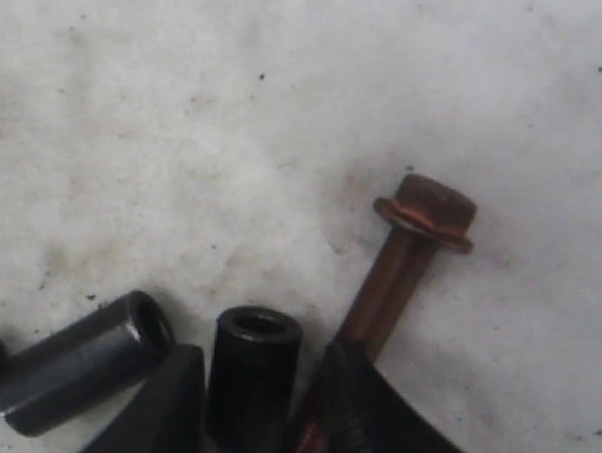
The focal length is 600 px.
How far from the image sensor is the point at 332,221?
12.9 centimetres

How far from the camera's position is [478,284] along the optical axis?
131 millimetres

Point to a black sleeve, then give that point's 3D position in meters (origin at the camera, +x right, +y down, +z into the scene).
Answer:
(251, 391), at (-0.009, 0.031, 0.114)

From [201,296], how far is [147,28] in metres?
0.06

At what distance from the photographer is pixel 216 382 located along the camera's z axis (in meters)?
0.12

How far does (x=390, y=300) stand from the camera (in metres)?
0.12

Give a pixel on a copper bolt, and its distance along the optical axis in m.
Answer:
(407, 260), 0.119 m

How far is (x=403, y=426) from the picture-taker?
0.09 m

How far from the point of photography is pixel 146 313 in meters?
0.12

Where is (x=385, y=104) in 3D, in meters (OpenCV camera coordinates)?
(0.017, -0.025, 0.124)

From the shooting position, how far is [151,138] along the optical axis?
0.13 metres

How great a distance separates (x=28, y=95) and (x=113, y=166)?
0.02m

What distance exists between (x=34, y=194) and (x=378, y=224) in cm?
7.4

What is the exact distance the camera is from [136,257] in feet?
0.43

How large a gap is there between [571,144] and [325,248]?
0.05m

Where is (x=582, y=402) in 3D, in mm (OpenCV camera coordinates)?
(61, 38, 136)
